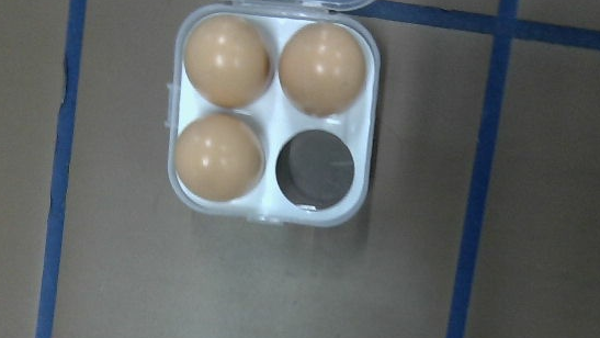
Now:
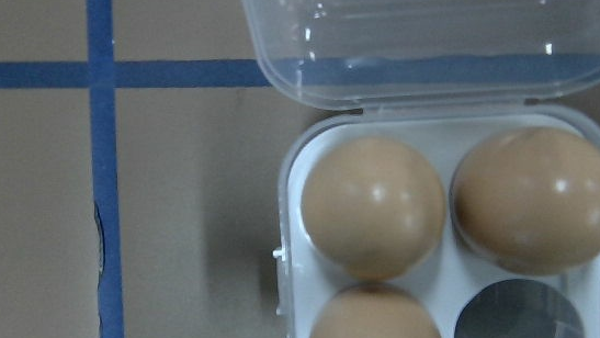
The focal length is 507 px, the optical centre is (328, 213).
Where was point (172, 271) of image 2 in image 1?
[110, 108]
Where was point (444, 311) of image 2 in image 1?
[271, 141]
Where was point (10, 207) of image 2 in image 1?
[7, 49]
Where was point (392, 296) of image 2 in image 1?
[233, 119]
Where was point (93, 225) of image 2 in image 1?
[61, 69]
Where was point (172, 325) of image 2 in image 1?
[105, 145]
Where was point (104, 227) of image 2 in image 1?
[68, 71]
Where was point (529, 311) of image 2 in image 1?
[338, 164]
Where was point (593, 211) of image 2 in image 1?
[340, 68]
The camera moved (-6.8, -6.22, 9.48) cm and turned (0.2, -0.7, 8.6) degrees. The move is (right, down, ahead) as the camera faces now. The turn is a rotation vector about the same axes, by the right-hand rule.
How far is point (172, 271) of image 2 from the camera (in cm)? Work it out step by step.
Match in image 1: (110, 108)
Lens distortion: small
With the camera's turn undone = (110, 108) rotated by (-0.2, 0.7, -8.6) degrees = (104, 143)
Disparity in y = 143 − 271 = -128 px
Pixels from centre = 143 − 213 = -70 px
Depth = (focal length × move down − pixels from centre × move ahead) / disparity = (507 × (-6.22) − (-70) × 9.48) / (-128) = (-3153.54 − (-663.6)) / (-128) = -2489.94 / (-128) = 19.5 cm
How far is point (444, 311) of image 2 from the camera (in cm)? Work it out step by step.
Match in image 1: (271, 141)
Lens distortion: small
With the camera's turn undone = (271, 141) rotated by (-0.2, 0.7, -8.6) degrees = (267, 152)
Disparity in x = 267 − 444 = -177 px
Pixels from centre = 267 − 328 = -61 px
Depth = (focal length × move right − pixels from centre × move ahead) / disparity = (507 × (-6.8) − (-61) × 9.48) / (-177) = (-3447.6 − (-578.28)) / (-177) = -2869.32 / (-177) = 16.2 cm
